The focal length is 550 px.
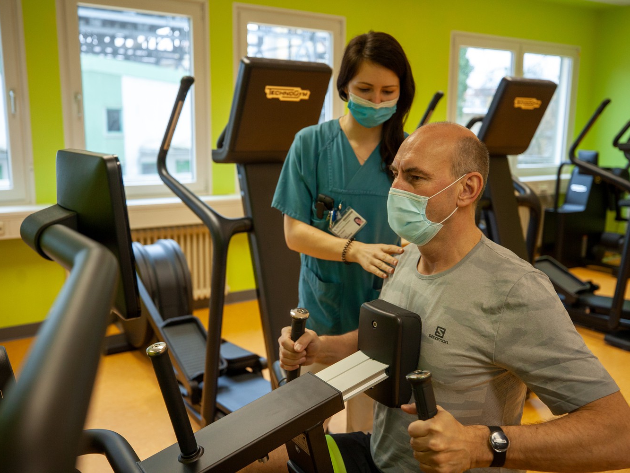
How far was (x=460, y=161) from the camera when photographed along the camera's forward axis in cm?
125

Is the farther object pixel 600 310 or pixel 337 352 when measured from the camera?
pixel 600 310

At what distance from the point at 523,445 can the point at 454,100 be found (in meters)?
5.21

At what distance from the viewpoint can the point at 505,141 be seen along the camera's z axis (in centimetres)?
294

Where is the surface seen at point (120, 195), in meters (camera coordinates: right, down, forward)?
(-0.23, -0.05, 0.63)

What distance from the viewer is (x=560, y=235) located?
5709 mm

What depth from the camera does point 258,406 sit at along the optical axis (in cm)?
90

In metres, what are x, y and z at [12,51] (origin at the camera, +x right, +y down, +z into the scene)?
(-1.96, -1.19, 3.52)

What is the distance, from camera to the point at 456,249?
49.7 inches

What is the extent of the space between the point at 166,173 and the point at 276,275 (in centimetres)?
69

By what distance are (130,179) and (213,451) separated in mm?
3712

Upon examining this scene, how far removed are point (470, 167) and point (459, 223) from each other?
130mm

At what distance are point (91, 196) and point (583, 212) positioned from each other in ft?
19.4

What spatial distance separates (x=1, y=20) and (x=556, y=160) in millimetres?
6158

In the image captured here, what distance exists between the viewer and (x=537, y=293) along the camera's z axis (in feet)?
3.59

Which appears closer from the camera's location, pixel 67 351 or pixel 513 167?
pixel 67 351

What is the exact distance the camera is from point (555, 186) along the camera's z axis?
6413 millimetres

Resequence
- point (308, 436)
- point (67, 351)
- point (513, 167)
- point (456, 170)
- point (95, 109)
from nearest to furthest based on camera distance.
point (67, 351)
point (308, 436)
point (456, 170)
point (95, 109)
point (513, 167)

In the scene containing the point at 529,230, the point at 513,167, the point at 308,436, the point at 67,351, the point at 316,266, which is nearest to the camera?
the point at 67,351

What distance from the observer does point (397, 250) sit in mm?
1483

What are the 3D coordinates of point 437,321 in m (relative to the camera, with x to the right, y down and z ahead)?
(0.26, 0.18, 1.19)

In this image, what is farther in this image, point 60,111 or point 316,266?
point 60,111

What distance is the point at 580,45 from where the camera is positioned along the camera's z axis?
674 centimetres
